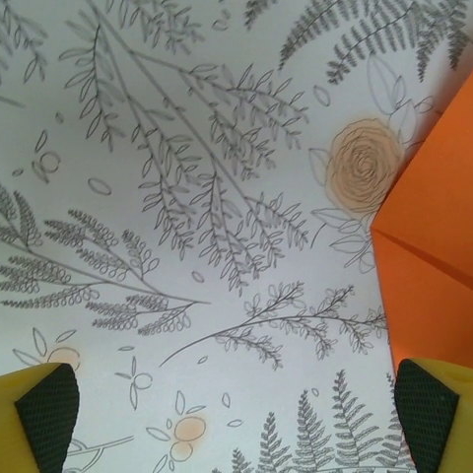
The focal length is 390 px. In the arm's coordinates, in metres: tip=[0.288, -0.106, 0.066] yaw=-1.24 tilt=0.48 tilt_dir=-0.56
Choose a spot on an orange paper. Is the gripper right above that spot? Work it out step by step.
Orange paper: pixel (455, 229)
Where the gripper would land: (179, 308)
Gap right in the picture: about 0.128 m
Gap up in the picture: about 0.023 m
Picture right, in the arm's axes = (cos(yaw), sin(yaw)) = (cos(-1.24), sin(-1.24)) = (0.325, -0.946)
Picture up, in the arm's axes = (-sin(yaw), cos(yaw)) = (0.946, 0.325)
Move = gap right * picture right + gap up * picture up = 0.128 * (0.325, -0.946) + 0.023 * (0.946, 0.325) = (0.063, -0.114) m
Goal = tip + move = (0.288, -0.106) + (0.063, -0.114) = (0.351, -0.220) m
Length of the move = sqrt(0.063^2 + (-0.114)^2) = 0.130 m
Lined up (within 0.02 m)? 0.130 >= 0.02, so no
